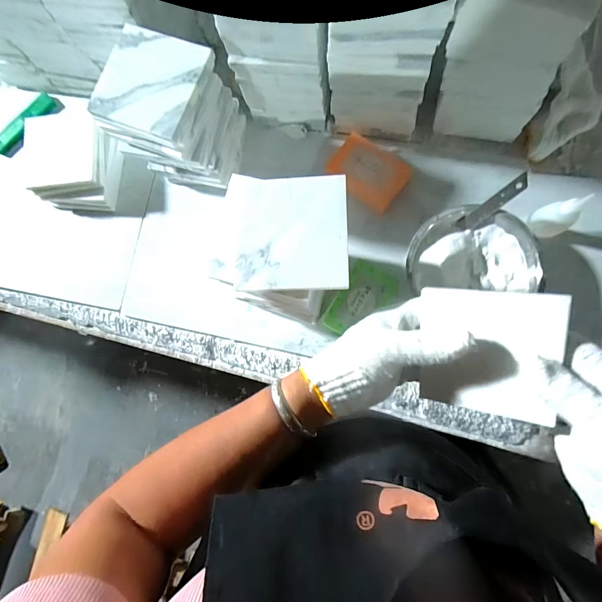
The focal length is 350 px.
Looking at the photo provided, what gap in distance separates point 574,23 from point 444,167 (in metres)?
0.19

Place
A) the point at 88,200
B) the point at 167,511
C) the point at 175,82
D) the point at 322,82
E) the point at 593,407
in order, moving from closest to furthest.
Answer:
1. the point at 593,407
2. the point at 167,511
3. the point at 175,82
4. the point at 322,82
5. the point at 88,200

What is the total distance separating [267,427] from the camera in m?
0.29

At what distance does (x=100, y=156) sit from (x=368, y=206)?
35.5 centimetres

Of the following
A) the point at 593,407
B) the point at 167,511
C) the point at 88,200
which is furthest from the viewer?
the point at 88,200

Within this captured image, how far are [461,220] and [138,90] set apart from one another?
374mm

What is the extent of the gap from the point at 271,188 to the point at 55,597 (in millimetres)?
310

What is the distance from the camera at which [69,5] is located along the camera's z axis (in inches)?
14.02

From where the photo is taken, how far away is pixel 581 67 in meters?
0.38

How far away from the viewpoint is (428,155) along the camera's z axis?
0.46m

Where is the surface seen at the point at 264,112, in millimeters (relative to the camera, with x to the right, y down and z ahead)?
(-47, -242, 453)

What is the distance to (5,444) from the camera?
115.2 centimetres

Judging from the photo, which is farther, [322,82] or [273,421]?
[322,82]

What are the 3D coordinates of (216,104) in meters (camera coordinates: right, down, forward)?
(-0.095, -0.220, 0.395)

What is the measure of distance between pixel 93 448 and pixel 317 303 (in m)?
1.19

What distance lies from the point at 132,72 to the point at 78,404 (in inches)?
47.03

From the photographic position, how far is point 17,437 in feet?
3.82

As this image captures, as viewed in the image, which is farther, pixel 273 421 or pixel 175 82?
pixel 175 82

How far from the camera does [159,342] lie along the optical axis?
19.11 inches

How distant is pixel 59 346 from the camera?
3.939 feet

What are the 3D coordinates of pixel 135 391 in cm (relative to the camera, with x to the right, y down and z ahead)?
(-58.0, 31.7, 122.8)

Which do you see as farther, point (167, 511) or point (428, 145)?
point (428, 145)

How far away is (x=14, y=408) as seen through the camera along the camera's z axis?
1170 millimetres
